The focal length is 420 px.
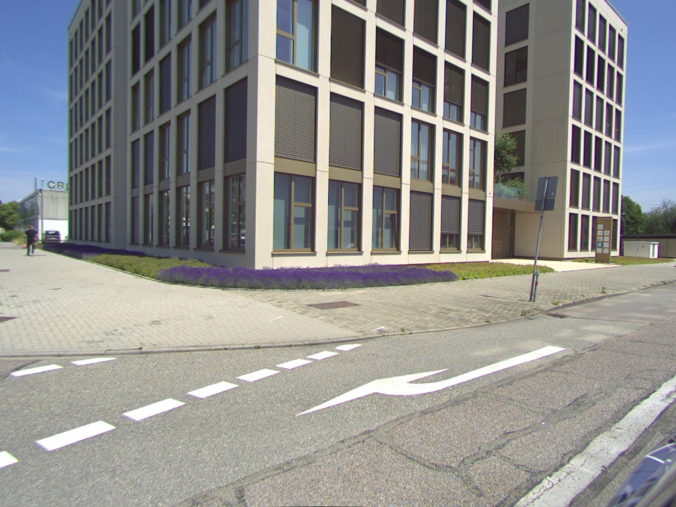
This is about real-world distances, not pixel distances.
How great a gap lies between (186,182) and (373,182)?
29.9 ft

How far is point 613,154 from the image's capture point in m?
41.5

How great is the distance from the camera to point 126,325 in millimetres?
7445

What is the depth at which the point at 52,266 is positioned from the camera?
17625 millimetres

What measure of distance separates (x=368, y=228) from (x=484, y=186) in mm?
10804

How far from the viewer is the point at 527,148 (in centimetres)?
3662

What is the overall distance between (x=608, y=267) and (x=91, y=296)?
94.2 feet

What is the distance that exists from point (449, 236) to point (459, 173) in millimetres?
5651

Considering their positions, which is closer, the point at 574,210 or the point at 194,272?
the point at 194,272

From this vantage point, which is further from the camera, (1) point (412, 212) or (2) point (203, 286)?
(1) point (412, 212)

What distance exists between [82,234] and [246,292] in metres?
35.0

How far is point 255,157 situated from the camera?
598 inches

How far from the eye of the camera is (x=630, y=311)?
35.2ft

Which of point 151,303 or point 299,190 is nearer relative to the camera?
point 151,303

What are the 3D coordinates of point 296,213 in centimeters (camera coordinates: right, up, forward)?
(-171, 157, 1717)

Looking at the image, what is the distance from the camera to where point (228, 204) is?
17539mm

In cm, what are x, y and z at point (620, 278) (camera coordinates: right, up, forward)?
(1295, -110, 1981)

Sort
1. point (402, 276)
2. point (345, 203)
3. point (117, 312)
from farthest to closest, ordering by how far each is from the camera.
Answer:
point (345, 203) → point (402, 276) → point (117, 312)

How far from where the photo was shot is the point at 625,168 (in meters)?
43.7

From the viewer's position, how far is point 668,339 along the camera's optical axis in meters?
7.42

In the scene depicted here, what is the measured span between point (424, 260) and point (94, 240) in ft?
93.7

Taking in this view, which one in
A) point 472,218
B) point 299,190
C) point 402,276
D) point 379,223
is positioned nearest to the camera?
point 402,276

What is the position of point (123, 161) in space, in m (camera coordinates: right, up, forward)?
(-16.20, 6.68, 30.91)
